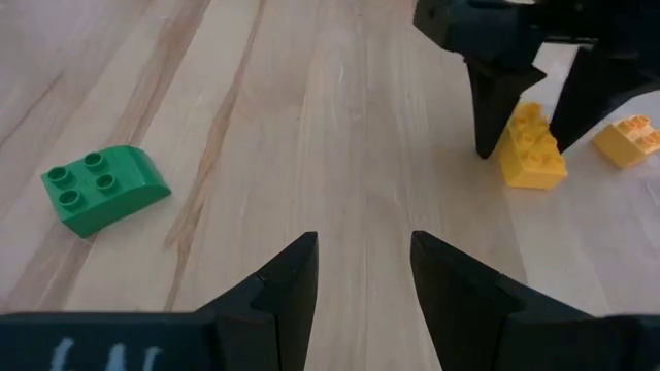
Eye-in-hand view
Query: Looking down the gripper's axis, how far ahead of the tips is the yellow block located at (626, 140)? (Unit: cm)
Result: 13 cm
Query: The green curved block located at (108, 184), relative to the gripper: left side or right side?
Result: left
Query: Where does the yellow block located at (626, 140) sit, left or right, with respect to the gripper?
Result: right
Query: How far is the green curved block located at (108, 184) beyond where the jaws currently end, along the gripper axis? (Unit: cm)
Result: 5 cm
